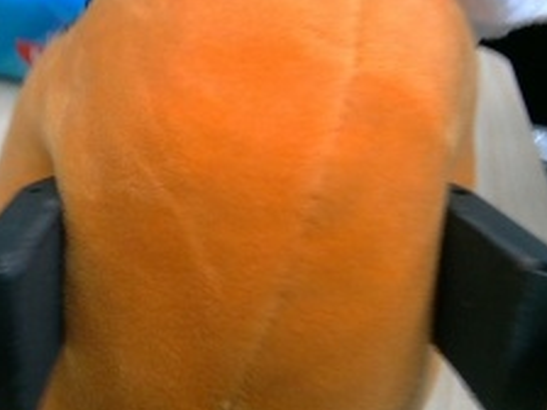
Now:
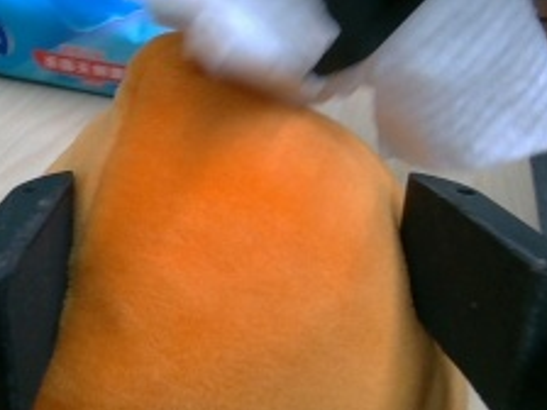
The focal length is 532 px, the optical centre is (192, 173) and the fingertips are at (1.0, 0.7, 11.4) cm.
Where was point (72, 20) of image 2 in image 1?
[61, 10]
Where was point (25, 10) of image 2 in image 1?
out of view
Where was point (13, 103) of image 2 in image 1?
out of view
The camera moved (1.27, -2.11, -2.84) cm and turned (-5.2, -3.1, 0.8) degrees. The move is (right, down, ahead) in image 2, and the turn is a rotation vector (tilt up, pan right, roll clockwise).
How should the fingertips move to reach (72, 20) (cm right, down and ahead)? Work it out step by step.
In image 1: (61, 10)
Lens distortion: small
Without the rotation = (61, 10) rotated by (5.2, 3.1, -0.8) degrees = (85, -40)
Disparity in y = -40 − 20 = -60 px
Pixels from centre = -40 − 173 = -213 px
Depth = (focal length × move down − pixels from centre × move ahead) ÷ disparity = (532 × (-2.11) − (-213) × (-2.84)) ÷ (-60) = (-1122.52 − 604.92) ÷ (-60) = -1727.44 ÷ (-60) = 28.8 cm
Right of the camera = (x − centre x) × depth ÷ focal length = (72 − 192) × 28.8 ÷ 532 = -6.5 cm
Down from the camera = (y − centre y) × depth ÷ focal length = (20 − 173) × 28.8 ÷ 532 = -8.3 cm
Offset = (right, down, depth) − fingertips = (-6.5, -8.3, 28.8) − (1.0, 0.7, 11.4) = (-7.5, -9.0, 17.4) cm
If I closed now, would that point be between the fingertips? no
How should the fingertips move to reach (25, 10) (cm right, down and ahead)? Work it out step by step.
In image 1: out of view, so can't triangulate
Depth by eye ≈ 28.6 cm
Right of the camera = (x − centre x) × depth ÷ focal length = (25 − 192) × 28.6 ÷ 532 = -9.0 cm
Down from the camera = (y − centre y) × depth ÷ focal length = (10 − 173) × 28.6 ÷ 532 = -8.8 cm
Offset = (right, down, depth) − fingertips = (-9.0, -8.8, 28.6) − (1.0, 0.7, 11.4) = (-10.0, -9.5, 17.2) cm
If I closed now, would that point be between the fingertips? no
